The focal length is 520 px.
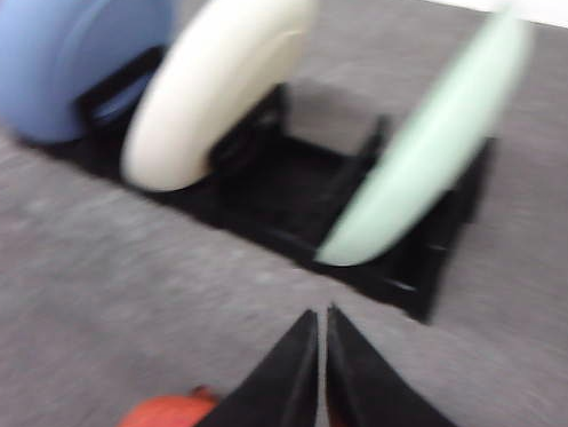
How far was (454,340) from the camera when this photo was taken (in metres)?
0.336

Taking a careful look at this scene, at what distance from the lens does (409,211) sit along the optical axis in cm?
25.7

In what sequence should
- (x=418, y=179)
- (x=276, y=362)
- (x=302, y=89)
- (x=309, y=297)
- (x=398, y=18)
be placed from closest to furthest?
(x=276, y=362) → (x=418, y=179) → (x=309, y=297) → (x=302, y=89) → (x=398, y=18)

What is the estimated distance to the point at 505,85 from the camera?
247 millimetres

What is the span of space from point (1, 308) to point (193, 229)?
0.139 m

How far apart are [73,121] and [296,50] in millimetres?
183

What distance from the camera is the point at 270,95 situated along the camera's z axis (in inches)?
16.03

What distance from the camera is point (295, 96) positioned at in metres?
0.537

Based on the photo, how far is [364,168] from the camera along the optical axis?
383 mm

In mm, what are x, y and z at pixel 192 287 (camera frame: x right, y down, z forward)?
(-65, 53, 376)

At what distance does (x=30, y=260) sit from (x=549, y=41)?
23.06 inches

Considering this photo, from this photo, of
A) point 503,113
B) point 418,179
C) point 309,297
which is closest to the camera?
point 418,179

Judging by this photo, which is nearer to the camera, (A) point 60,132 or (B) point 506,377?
(B) point 506,377

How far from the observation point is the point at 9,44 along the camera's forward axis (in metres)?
0.339

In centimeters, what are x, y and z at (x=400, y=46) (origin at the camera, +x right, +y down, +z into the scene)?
(13.7, -19.7, 59.7)

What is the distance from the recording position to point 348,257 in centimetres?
29.1

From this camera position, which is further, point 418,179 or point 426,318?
point 426,318

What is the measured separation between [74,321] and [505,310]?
0.293m

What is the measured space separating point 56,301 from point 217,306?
0.111 meters

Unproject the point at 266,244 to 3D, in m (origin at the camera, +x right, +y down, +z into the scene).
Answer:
(-0.013, 0.023, 0.392)

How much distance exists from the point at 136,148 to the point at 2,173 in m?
0.218

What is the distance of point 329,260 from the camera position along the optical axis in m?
0.303

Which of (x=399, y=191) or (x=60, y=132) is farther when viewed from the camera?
(x=60, y=132)
